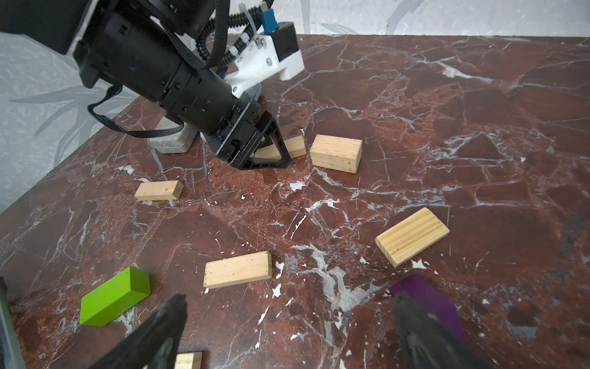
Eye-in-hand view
Operator: What's the end-to-end length of the long tan block at pixel (421, 229)? I need it in mm.
Robot: 63
Operator: Let's figure out how wide the pale tan wood block at pixel (335, 151) is. I need it in mm.
Robot: 39
Operator: Order the pale tan wood block at pixel (335, 151) and the long tan block at pixel (421, 229) by distance to the camera: which is closest?
Robot: long tan block
